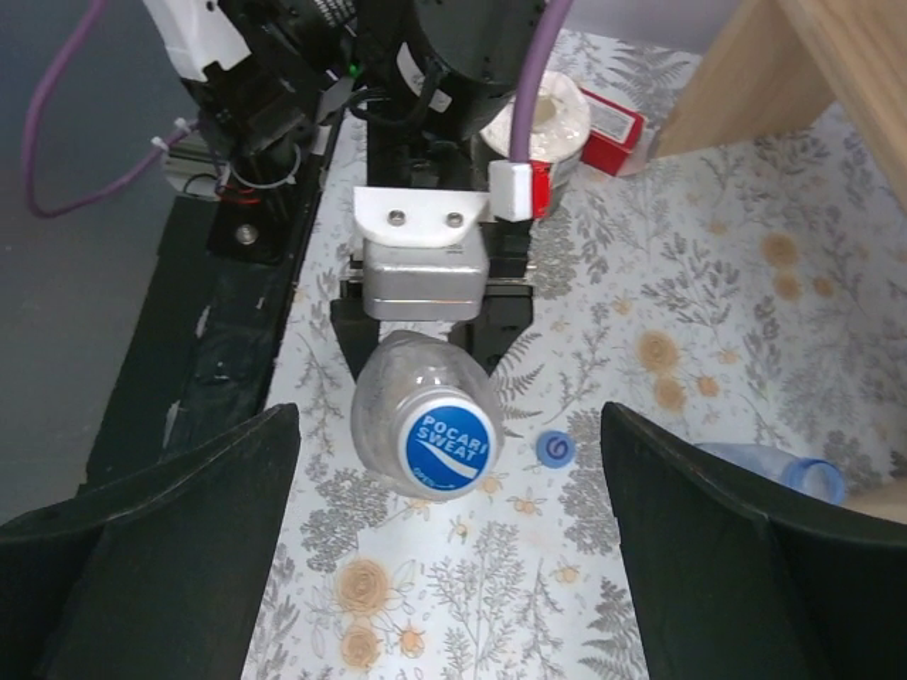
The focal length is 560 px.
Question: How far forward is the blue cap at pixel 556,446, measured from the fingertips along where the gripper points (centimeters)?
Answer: 15.5 centimetres from the fingertips.

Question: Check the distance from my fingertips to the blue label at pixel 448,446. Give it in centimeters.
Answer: roughly 1.3 centimetres

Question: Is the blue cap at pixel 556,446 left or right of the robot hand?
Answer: I'd say right.

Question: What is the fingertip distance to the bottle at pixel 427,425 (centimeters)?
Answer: The bottle at pixel 427,425 is 1.1 centimetres away.

